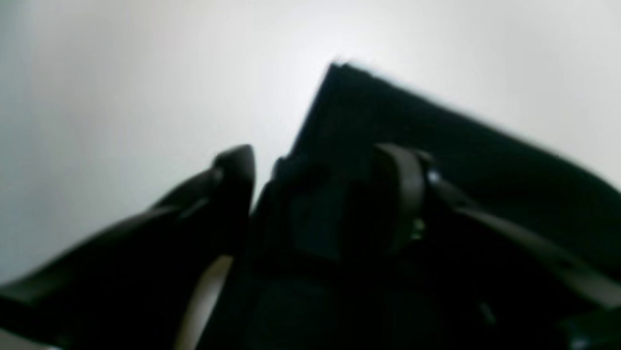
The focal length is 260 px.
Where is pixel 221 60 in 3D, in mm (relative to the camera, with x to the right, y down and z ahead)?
(-56, -70, 156)

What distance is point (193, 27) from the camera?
0.157m

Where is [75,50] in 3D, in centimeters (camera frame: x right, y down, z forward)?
(-14.1, -7.5, 15.2)

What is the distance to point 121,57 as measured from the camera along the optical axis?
0.501ft

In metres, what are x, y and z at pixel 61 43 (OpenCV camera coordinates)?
(-0.150, -0.079, 0.152)

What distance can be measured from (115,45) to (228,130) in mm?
84

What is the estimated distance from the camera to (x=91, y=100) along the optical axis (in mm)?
149

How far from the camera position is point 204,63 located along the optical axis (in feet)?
0.509

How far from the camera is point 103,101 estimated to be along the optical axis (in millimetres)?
149

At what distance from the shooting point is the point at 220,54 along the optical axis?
156 mm

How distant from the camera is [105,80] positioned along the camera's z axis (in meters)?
0.151

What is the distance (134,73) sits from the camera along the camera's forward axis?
0.152 metres

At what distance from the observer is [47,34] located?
0.152 meters
